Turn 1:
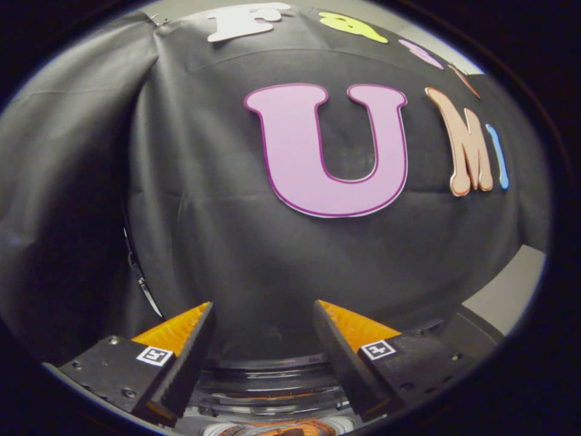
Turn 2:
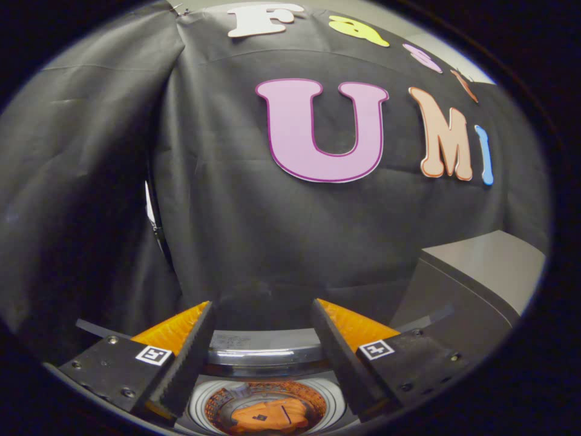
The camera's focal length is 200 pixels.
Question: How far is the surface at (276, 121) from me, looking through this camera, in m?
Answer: around 0.326 m

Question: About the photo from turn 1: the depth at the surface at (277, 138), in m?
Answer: around 0.334 m

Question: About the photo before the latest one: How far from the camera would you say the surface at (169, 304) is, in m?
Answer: around 0.278 m

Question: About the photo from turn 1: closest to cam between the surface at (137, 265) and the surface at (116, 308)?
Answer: the surface at (116, 308)

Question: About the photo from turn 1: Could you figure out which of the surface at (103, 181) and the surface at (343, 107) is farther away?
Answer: the surface at (343, 107)

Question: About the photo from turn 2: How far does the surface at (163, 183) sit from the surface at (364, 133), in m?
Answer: around 0.396 m

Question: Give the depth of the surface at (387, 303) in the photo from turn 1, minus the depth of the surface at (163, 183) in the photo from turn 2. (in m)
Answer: 0.075 m

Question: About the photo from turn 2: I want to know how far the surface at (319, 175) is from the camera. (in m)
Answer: around 0.354 m

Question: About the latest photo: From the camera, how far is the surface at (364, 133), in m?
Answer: around 0.329 m

